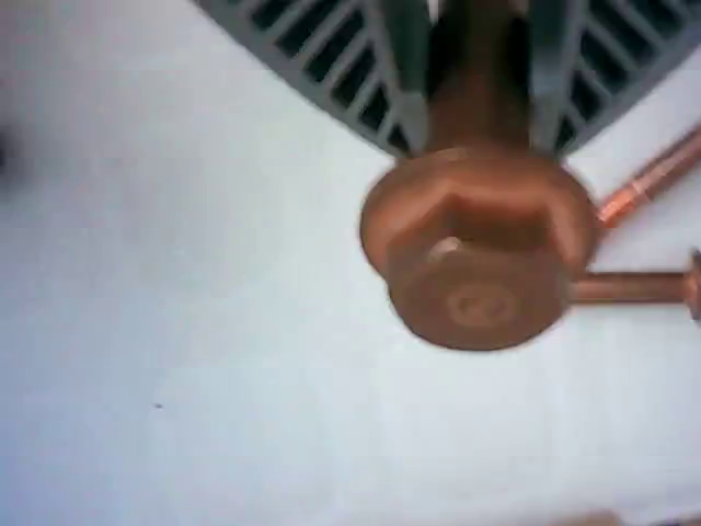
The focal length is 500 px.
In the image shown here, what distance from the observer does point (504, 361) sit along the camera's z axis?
30.6 centimetres

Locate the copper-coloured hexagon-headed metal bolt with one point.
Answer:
(477, 247)

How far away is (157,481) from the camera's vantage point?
29.4 centimetres

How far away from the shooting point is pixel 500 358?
306 mm
